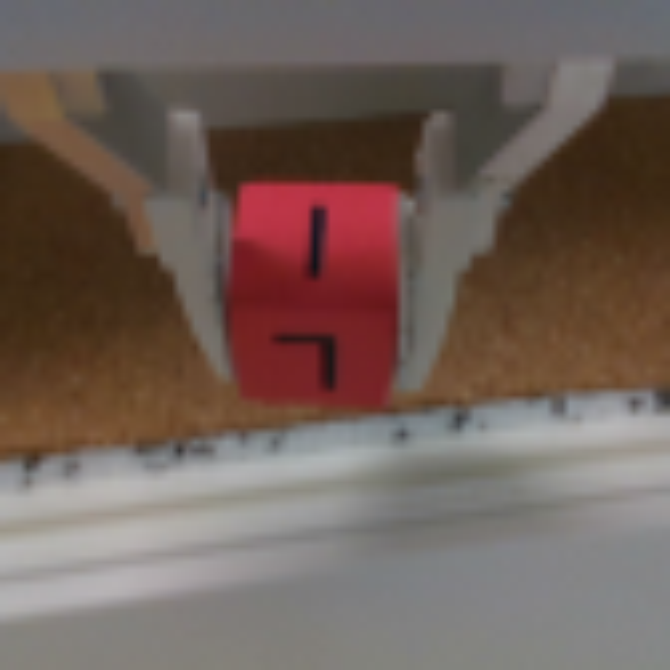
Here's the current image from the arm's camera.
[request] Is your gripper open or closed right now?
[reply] My gripper is closed on the red block.
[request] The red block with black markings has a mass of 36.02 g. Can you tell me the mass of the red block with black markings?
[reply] The red block has a mass of 36.02 g.
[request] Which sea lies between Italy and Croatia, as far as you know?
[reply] The Adriatic Sea
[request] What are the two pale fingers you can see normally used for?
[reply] Grasping and holding objects
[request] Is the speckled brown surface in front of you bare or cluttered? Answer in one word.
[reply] Bare
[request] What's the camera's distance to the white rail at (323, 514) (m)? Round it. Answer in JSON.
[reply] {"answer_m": 0.23}
